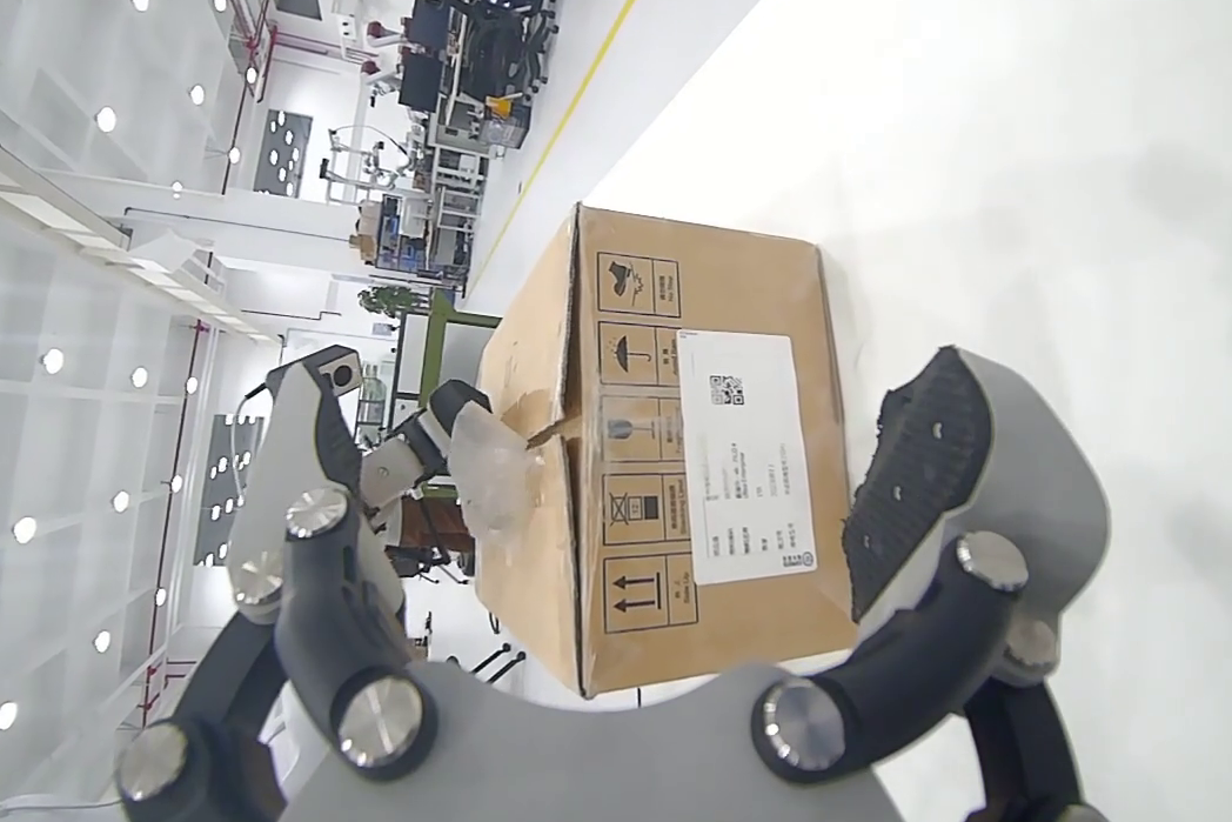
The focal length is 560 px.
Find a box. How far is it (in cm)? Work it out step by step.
Location: (709, 458)
Opposite edges: (651, 218), (667, 678)
Size in pixels = √((667 − 651)² + (678 − 218)²) = 460 px
Actual size ≈ 23.4 cm
Depth = focal length × actual size ÷ size in pixels = 560 × 23.4 ÷ 460 = 28.5 cm
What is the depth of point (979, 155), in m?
0.26
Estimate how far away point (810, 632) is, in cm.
29.2
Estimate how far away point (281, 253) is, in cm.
545.3
